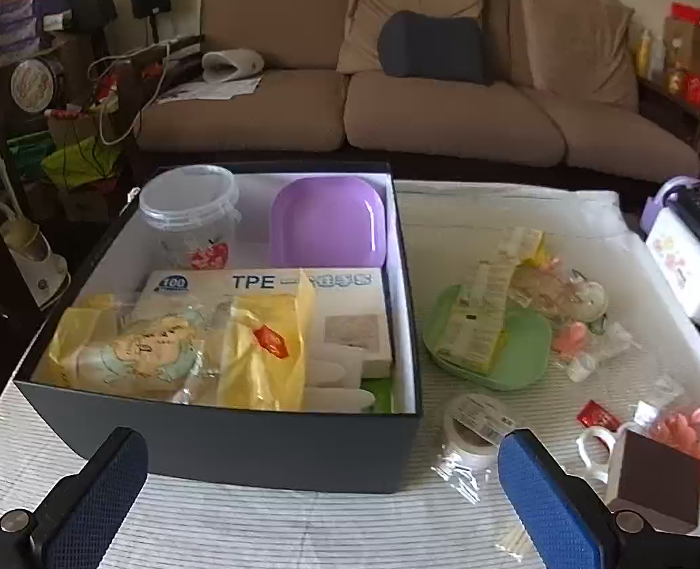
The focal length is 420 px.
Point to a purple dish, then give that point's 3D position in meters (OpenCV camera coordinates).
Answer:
[328, 218], at (-0.024, -0.076, 0.481)

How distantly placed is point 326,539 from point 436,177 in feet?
3.354

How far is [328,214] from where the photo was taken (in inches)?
18.95

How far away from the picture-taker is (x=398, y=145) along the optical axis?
106.9 cm

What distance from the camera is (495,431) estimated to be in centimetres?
30.8

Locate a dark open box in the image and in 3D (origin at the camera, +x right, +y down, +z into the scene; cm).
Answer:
[256, 450], at (-5.9, 10.6, 24.9)

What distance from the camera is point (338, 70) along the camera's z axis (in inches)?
53.73

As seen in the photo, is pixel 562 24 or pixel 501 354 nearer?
pixel 501 354

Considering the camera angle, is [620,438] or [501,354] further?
[501,354]

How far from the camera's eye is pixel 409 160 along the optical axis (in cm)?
110.8

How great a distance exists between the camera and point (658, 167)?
3.498 ft

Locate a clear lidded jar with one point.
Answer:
(188, 211)

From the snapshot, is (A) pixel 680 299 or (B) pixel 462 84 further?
(B) pixel 462 84

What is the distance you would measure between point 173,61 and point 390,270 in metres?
1.296

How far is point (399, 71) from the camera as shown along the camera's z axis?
1.240 m

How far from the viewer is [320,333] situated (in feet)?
1.240

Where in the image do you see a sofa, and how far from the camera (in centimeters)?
[393, 102], 107.5 centimeters

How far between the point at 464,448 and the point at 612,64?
1708 mm

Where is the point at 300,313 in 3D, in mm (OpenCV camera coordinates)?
(-37, 22, 315)

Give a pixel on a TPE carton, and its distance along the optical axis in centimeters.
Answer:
(352, 298), 41.4 centimeters

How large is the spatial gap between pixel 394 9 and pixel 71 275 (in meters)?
1.394

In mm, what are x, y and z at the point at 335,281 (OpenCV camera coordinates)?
(-15, -3, 436)
